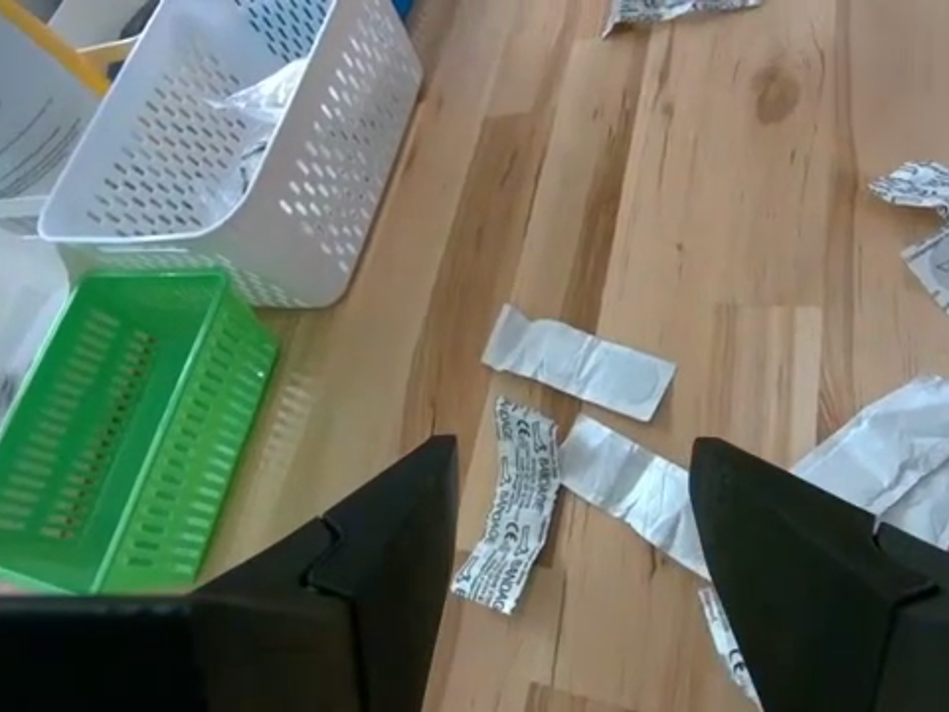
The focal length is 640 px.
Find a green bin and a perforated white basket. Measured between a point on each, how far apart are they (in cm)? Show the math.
Green bin: at (93, 507), depth ~ 34.6 cm
Perforated white basket: at (163, 145), depth ~ 38.1 cm
Offset across the image ~ 21.0 cm
Depth offset = 38.1 - 34.6 = 3.5 cm
Total distance = sqrt(offset across the image**2 + depth offset**2) = sqrt(21.0**2 + 3.5**2) = 21.3 cm
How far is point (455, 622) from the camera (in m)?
0.252
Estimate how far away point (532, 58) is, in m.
0.368
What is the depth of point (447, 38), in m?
0.405
